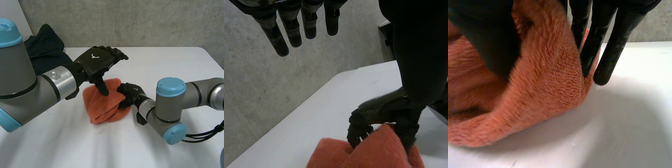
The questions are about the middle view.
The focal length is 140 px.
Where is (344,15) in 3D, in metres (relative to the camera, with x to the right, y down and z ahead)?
(0.070, -0.591, 1.158)

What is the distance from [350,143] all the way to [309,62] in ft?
2.183

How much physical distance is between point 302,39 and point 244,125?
539 millimetres

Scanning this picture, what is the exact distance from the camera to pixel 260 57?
0.637 meters

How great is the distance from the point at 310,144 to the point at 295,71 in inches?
18.29

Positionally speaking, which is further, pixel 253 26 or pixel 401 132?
pixel 253 26

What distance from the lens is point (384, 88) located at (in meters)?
0.528

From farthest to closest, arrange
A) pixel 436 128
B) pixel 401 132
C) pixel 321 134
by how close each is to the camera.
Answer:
pixel 321 134 > pixel 436 128 > pixel 401 132

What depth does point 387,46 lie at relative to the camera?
1826mm

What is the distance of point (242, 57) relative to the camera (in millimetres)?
583

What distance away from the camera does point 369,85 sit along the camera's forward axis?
1.987ft

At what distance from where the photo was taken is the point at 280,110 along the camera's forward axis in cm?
68.5

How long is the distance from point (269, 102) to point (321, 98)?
0.814 feet

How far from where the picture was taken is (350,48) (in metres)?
1.178

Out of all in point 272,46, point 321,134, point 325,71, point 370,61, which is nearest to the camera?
point 321,134

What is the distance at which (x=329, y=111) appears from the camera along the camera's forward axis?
1.795ft

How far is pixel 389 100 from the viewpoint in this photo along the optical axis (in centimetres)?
20.2

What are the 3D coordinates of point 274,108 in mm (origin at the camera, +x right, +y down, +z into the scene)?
(-302, 115, 662)

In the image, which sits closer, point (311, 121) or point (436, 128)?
point (436, 128)

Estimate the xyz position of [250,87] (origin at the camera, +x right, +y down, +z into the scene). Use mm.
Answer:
(-375, 12, 597)

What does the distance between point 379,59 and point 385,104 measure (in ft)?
4.947

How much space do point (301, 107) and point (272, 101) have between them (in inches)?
5.80

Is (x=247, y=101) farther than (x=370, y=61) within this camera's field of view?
No
